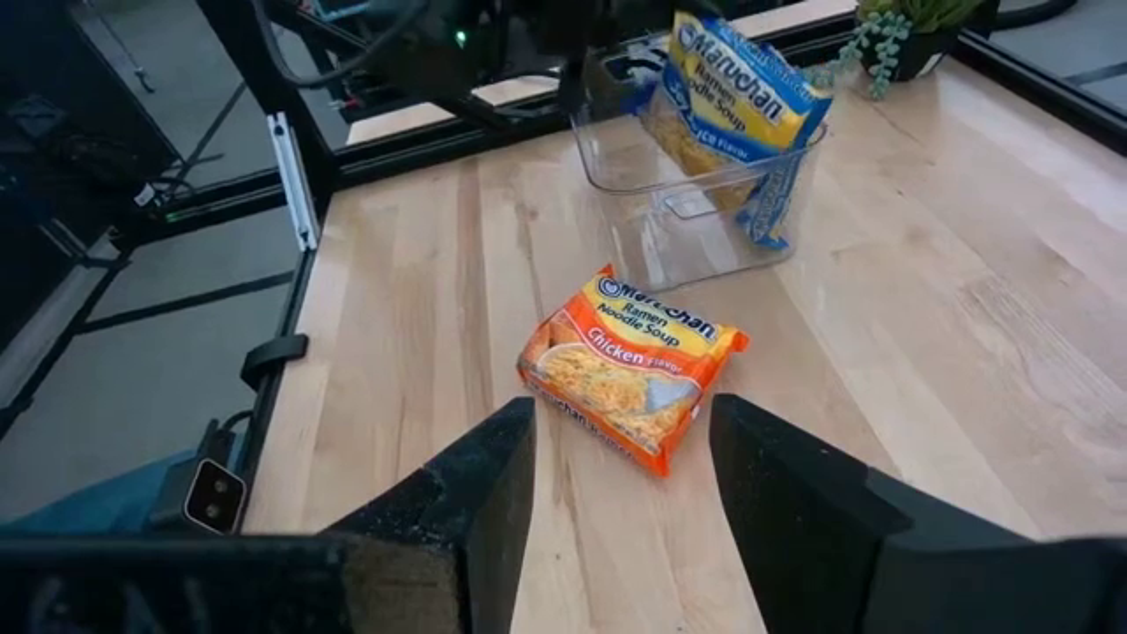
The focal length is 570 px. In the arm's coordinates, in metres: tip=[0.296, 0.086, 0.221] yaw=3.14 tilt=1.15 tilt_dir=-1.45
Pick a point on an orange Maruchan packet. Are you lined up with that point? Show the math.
Orange Maruchan packet: pixel (624, 358)
Going straight down, the gripper lands: below the picture
Gap right in the picture ≈ -0.024 m
Gap up in the picture ≈ 0.184 m
Picture right, in the arm's axes = (cos(yaw), sin(yaw)) = (cos(3.14), sin(3.14)) = (-1.000, 0.002)
Picture up, in the arm's axes = (-sin(yaw), cos(yaw)) = (-0.002, -1.000)
Move = gap right · picture right + gap up · picture up = -0.024 · (-1.000, 0.002) + 0.184 · (-0.002, -1.000) = (0.024, -0.184) m
Target = tip + move = (0.296, 0.086) + (0.024, -0.184) = (0.320, -0.098) m
Distance to move = √(0.024² + (-0.184)²) = 0.186 m
Lined up (within 0.02 m)? 0.186 ≥ 0.02, so no
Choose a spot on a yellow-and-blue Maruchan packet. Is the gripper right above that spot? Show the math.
Yellow-and-blue Maruchan packet: pixel (733, 111)
Going straight down, the gripper lands: below the picture
Gap right in the picture ≈ 0.078 m
Gap up in the picture ≈ 0.321 m
Picture right, in the arm's axes = (cos(yaw), sin(yaw)) = (cos(3.14), sin(3.14)) = (-1.000, 0.002)
Picture up, in the arm's axes = (-sin(yaw), cos(yaw)) = (-0.002, -1.000)
Move = gap right · picture right + gap up · picture up = 0.078 · (-1.000, 0.002) + 0.321 · (-0.002, -1.000) = (-0.079, -0.321) m
Target = tip + move = (0.296, 0.086) + (-0.079, -0.321) = (0.217, -0.235) m
Distance to move = √((-0.079)² + (-0.321)²) = 0.331 m
Lined up (within 0.02 m)? 0.331 ≥ 0.02, so no
